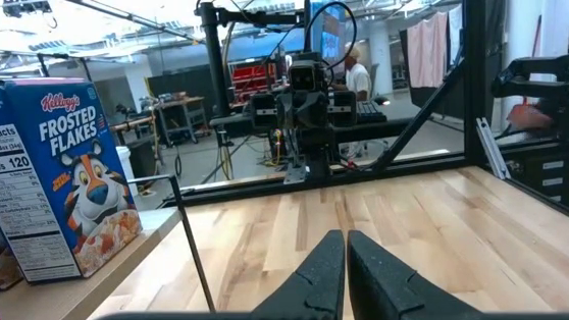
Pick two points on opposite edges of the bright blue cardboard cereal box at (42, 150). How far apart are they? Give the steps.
Real size ≈ 12.1 cm
Endpoints: (19, 80), (85, 276)
Size in the image = √((85 − 19)² + (276 − 80)²) = 207 px
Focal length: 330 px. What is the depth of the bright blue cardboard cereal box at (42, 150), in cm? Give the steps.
Distance from the camera = focal length × real size ÷ size in the image = 330 × 12.1 ÷ 207 = 19.3 cm
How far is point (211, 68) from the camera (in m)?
1.215
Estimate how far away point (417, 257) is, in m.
0.444
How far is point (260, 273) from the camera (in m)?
0.462
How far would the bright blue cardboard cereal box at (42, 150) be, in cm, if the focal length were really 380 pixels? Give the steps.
Distance from the camera = focal length × real size ÷ size in the image = 380 × 12.1 ÷ 207 = 22.2 cm
